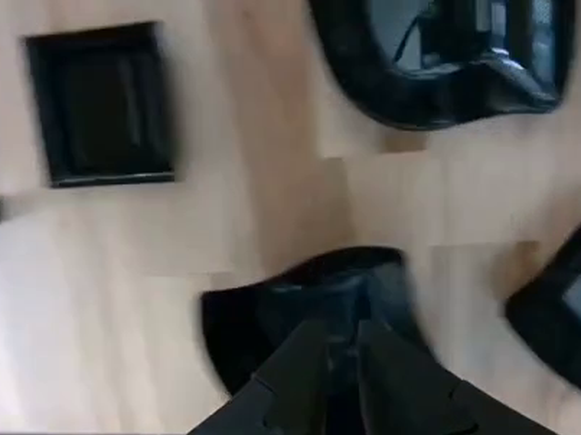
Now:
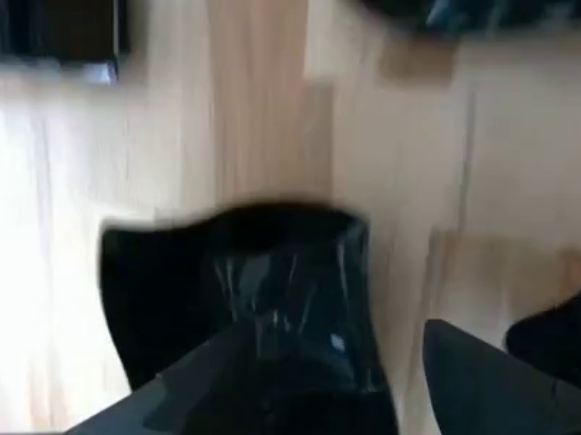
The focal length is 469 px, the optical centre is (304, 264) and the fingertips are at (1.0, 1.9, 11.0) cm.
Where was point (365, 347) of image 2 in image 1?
[415, 336]
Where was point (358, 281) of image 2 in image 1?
[403, 293]
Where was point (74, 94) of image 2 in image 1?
[121, 193]
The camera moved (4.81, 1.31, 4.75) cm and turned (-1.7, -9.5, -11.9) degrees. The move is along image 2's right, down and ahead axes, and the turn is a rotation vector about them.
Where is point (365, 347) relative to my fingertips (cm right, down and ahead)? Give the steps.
In image 1: (415, 336)
Lens distortion: small
Corrected for the turn = (415, 336) rotated by (1.7, 9.5, 11.9) degrees = (483, 356)
Parallax in x = 483 - 365 = 118 px
Pixels from centre = 483 - 304 = 179 px
Depth = (focal length * move right - pixels from centre * move ahead) / parallax = (469 * 4.81 - 179 * 4.75) / 118 = (2255.89 - 850.25) / 118 = 1405.64 / 118 = 11.9 cm
Right of the camera = (x - centre x) * depth / focal length = (365 - 304) * 11.9 / 469 = 1.5 cm
Down from the camera = (y - centre y) * depth / focal length = (347 - 264) * 11.9 / 469 = 2.1 cm
From the fingertips = (right, down, depth) - fingertips = (1.5, 2.1, 11.9) - (1.0, 1.9, 11.0) = (0.5, 0.2, 0.9) cm
If I closed now, would that point be between the fingertips? maybe
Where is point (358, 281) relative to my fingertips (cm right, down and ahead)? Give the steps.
In image 1: (403, 293)
Lens distortion: small
Corrected for the turn = (403, 293) rotated by (1.7, 9.5, 11.9) degrees = (480, 309)
Parallax in x = 480 - 358 = 122 px
Pixels from centre = 480 - 304 = 176 px
Depth = (focal length * move right - pixels from centre * move ahead) / parallax = (469 * 4.81 - 176 * 4.75) / 122 = (2255.89 - 836) / 122 = 1419.89 / 122 = 11.6 cm
Right of the camera = (x - centre x) * depth / focal length = (358 - 304) * 11.6 / 469 = 1.3 cm
Down from the camera = (y - centre y) * depth / focal length = (281 - 264) * 11.6 / 469 = 0.4 cm
From the fingertips = (right, down, depth) - fingertips = (1.3, 0.4, 11.6) - (1.0, 1.9, 11.0) = (0.3, -1.5, 0.6) cm
If I closed now, would that point be between the fingertips? maybe
